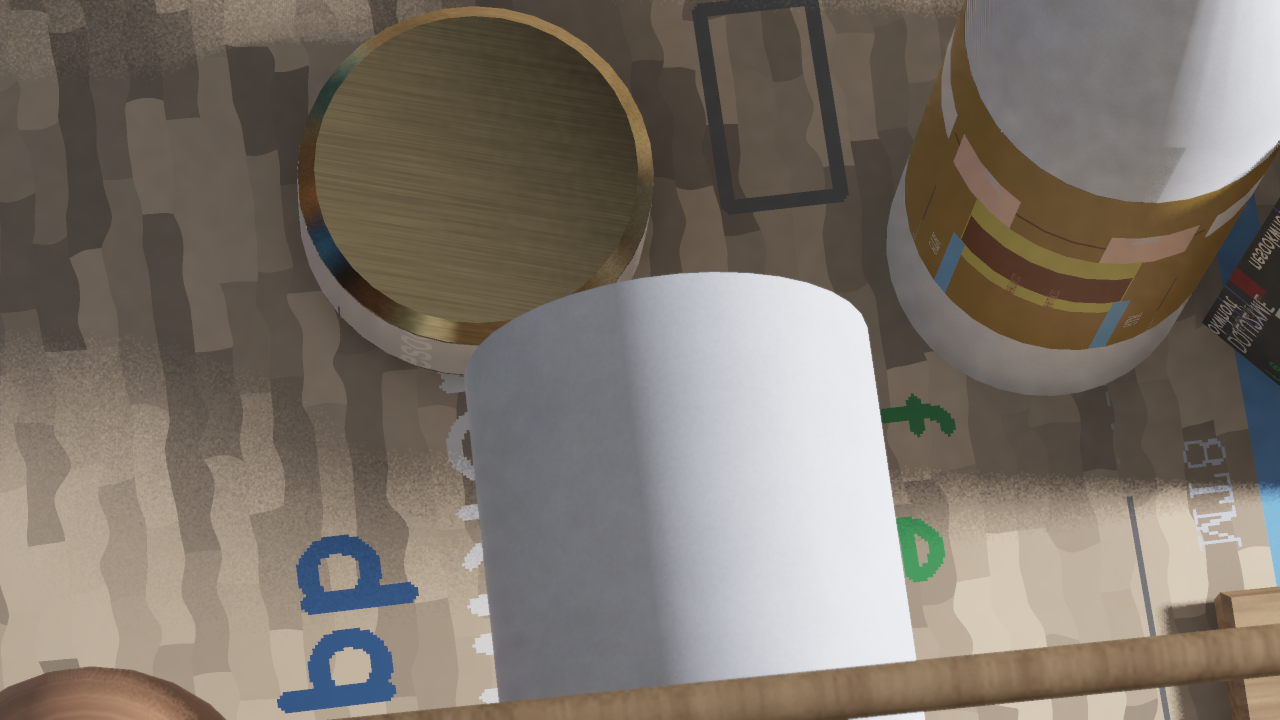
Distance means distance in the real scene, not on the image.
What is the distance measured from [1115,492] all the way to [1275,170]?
0.09 meters

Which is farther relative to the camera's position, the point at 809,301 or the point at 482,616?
the point at 482,616

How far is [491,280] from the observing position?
1.05 m

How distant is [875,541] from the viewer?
2.518 feet

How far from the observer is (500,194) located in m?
1.05

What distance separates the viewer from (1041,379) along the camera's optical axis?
3.512 ft

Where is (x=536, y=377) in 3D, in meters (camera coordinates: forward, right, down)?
(0.771, -0.018, 0.003)

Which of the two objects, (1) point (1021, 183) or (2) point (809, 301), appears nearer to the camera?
(2) point (809, 301)

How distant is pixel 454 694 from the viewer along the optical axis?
3.460ft

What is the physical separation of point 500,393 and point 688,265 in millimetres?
313

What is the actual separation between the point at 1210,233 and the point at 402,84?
203 mm

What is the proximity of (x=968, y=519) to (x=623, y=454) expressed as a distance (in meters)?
0.33

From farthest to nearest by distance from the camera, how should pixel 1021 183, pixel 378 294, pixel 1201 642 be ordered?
pixel 378 294
pixel 1021 183
pixel 1201 642

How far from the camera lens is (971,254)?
1.01 m

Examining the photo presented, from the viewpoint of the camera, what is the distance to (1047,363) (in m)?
1.06

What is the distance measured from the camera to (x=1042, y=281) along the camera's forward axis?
3.285ft

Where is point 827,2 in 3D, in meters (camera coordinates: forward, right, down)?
(1.109, 0.047, -0.089)

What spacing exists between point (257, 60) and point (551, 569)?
364 millimetres

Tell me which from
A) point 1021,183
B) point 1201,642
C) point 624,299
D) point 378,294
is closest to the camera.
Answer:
point 1201,642

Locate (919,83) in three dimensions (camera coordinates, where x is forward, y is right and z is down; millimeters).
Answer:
(1105, 70, -69)

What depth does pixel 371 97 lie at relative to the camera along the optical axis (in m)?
1.06

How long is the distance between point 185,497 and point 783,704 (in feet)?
1.23

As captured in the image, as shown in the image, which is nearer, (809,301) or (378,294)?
(809,301)
